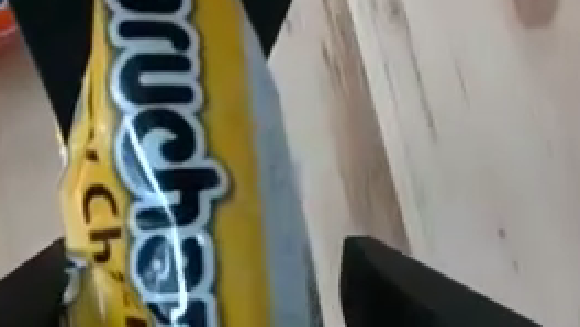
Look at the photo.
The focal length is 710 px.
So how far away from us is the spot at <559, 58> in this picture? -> Close to 26.0 centimetres.
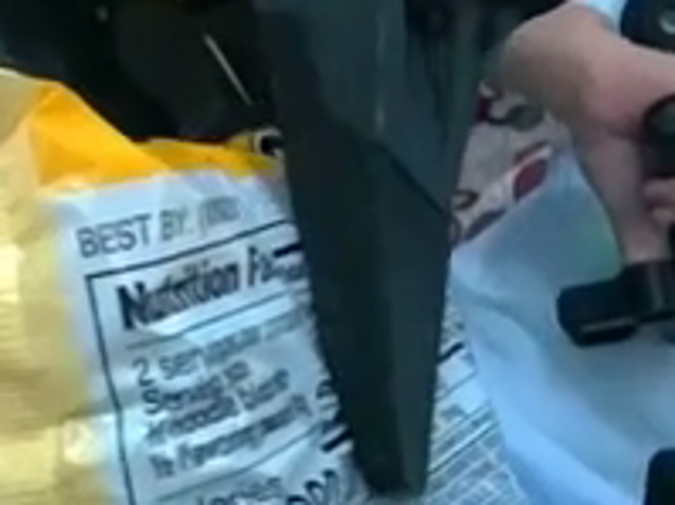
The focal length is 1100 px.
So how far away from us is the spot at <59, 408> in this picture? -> Close to 9.1 centimetres.
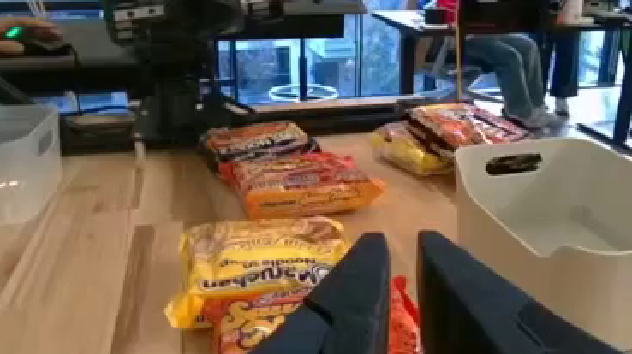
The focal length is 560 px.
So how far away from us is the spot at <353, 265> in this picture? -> Close to 8.7 centimetres.
